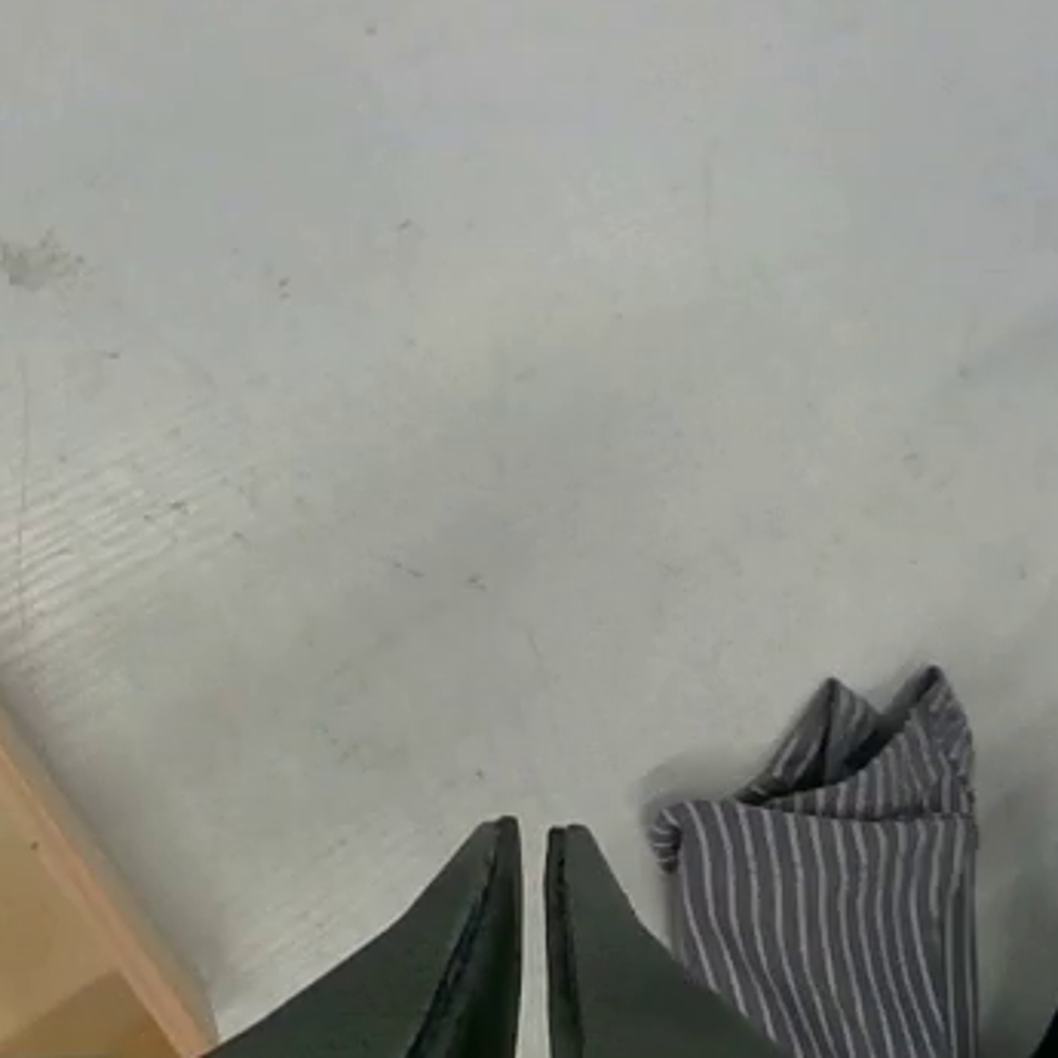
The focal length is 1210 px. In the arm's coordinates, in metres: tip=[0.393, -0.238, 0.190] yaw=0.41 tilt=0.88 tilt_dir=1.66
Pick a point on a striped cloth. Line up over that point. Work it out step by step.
Striped cloth: pixel (826, 875)
Spot straight below the gripper: (323, 726)
Gap right in the image ≈ 0.151 m
Gap up in the image ≈ -0.047 m
Image right, in the arm's axes = (cos(yaw), sin(yaw)) = (cos(0.41), sin(0.41)) = (0.917, 0.399)
Image up, in the arm's axes = (-sin(yaw), cos(yaw)) = (-0.399, 0.917)
Move = gap right · image right + gap up · image up = 0.151 · (0.917, 0.399) + (-0.047) · (-0.399, 0.917) = (0.157, 0.017) m
New position = tip + move = (0.393, -0.238) + (0.157, 0.017) = (0.550, -0.221) m
Length of the move = √(0.157² + 0.017²) = 0.158 m
Already lined up (within 0.02 m)? 0.158 ≥ 0.02, so no
